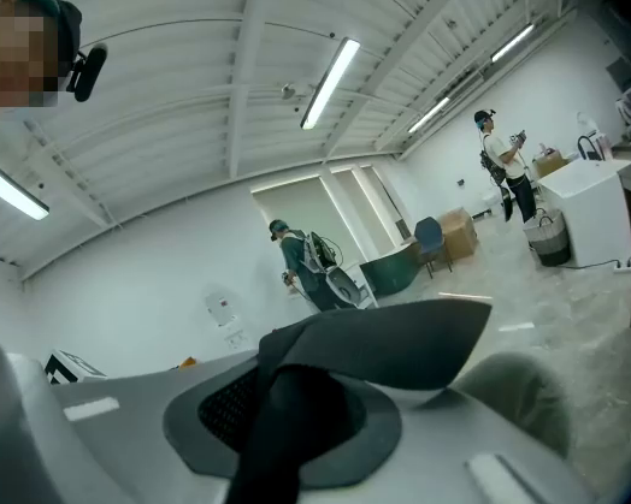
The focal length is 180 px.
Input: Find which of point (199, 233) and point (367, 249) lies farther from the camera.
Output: point (367, 249)
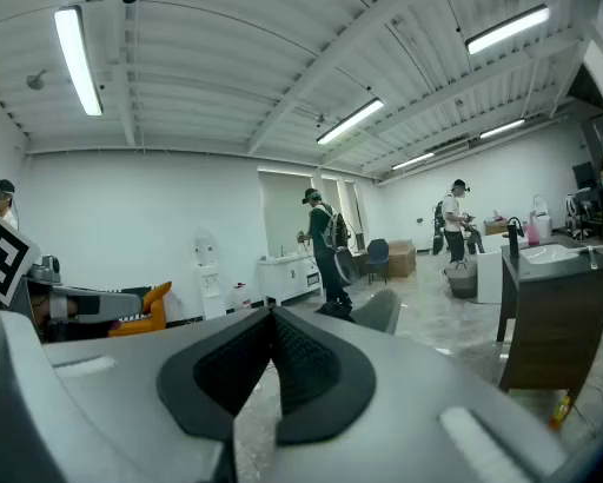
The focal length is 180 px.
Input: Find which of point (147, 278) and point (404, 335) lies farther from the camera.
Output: point (147, 278)
